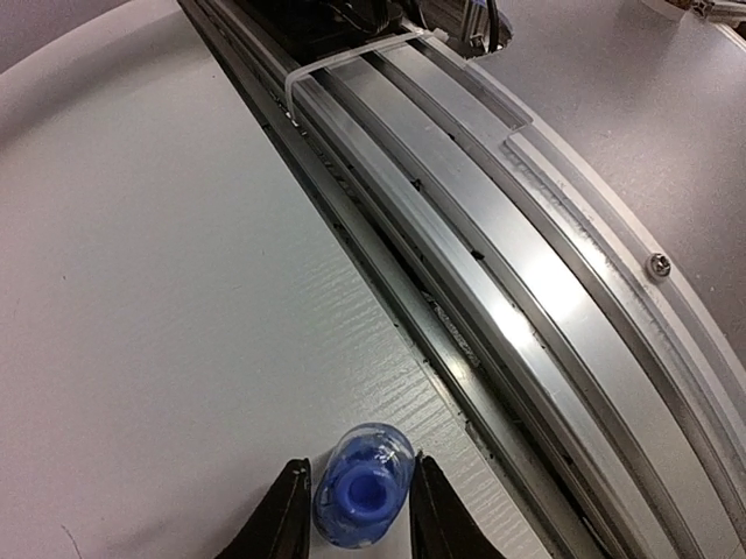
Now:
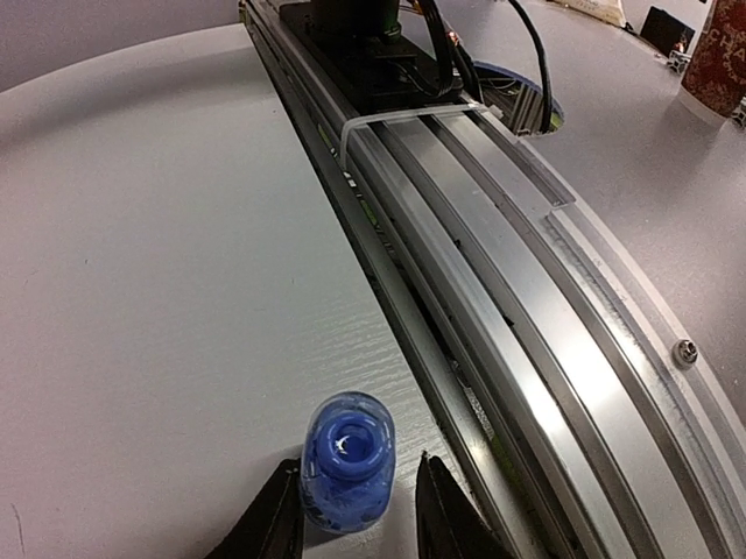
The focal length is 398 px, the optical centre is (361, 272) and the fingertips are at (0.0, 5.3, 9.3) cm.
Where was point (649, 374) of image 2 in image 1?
[624, 291]
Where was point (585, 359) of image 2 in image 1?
[557, 283]
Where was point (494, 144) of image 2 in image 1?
[443, 72]
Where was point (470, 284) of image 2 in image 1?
[433, 225]
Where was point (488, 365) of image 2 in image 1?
[462, 301]
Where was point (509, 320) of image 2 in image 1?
[479, 254]
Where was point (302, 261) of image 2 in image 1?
[268, 228]
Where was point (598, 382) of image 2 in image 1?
[572, 305]
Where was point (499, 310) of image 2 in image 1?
[466, 245]
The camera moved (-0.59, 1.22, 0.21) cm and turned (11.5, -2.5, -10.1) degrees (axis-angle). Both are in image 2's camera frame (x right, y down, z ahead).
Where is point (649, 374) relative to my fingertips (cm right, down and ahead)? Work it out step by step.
Match in image 1: (624, 291)
Lens distortion: too large to triangulate
Depth ≈ 11.6 cm
Right of the camera ≈ 10.5 cm
Down from the camera ≈ 3.7 cm
From the fingertips = (right, down, depth) - fingertips = (10.5, 3.7, 11.6) - (0.0, 5.3, 9.3) = (10.5, -1.6, 2.3) cm
Is that point where the fingertips would close? no
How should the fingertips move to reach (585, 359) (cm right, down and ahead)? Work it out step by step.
Match in image 1: (557, 283)
Lens distortion: too large to triangulate
Depth ≈ 12.0 cm
Right of the camera ≈ 7.7 cm
Down from the camera ≈ 3.0 cm
From the fingertips = (right, down, depth) - fingertips = (7.7, 3.0, 12.0) - (0.0, 5.3, 9.3) = (7.7, -2.3, 2.7) cm
Is that point where the fingertips would close? no
